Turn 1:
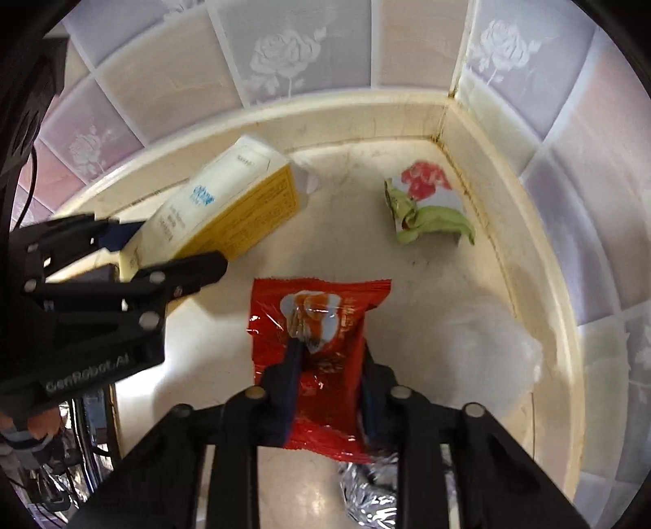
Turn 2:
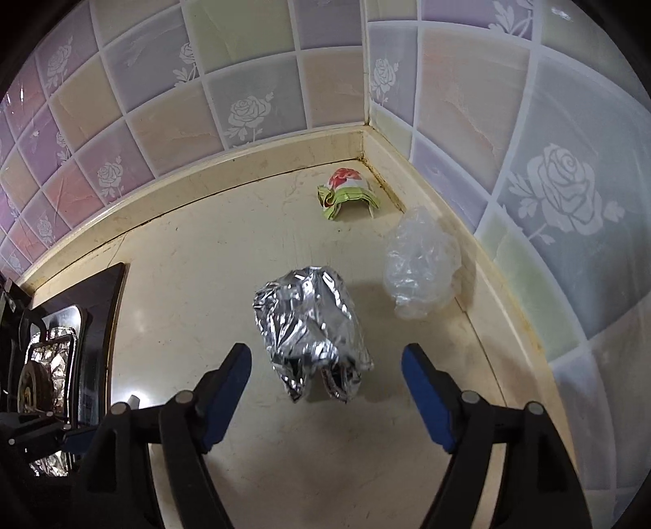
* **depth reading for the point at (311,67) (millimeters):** 182
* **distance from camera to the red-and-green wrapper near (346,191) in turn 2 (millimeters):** 198
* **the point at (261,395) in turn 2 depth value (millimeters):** 144
